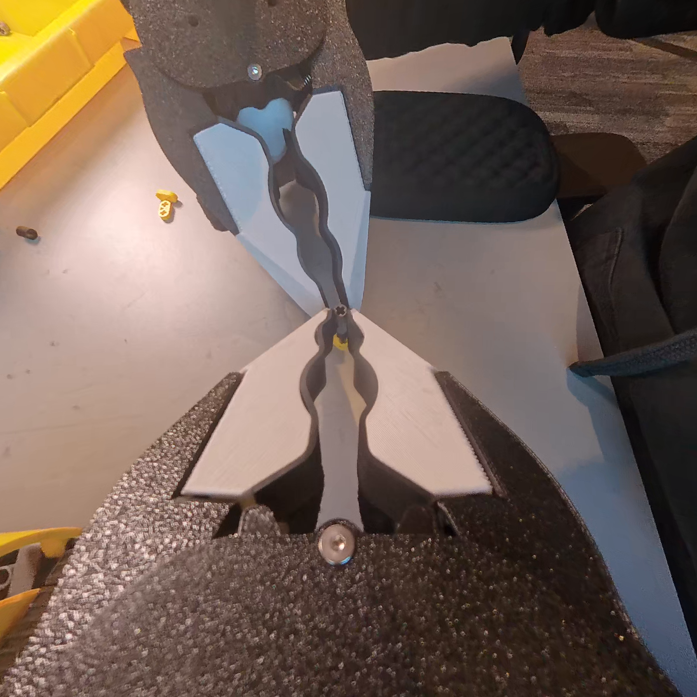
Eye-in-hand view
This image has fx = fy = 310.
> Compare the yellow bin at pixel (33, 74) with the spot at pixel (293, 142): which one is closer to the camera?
The spot at pixel (293, 142).
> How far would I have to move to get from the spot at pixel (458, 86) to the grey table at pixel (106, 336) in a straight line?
37.4 cm.
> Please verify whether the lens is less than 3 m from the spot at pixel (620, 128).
Yes.
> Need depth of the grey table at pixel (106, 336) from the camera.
19.6 cm.
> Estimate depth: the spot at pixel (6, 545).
9.0 cm.
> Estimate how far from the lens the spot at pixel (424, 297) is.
21.7 cm.
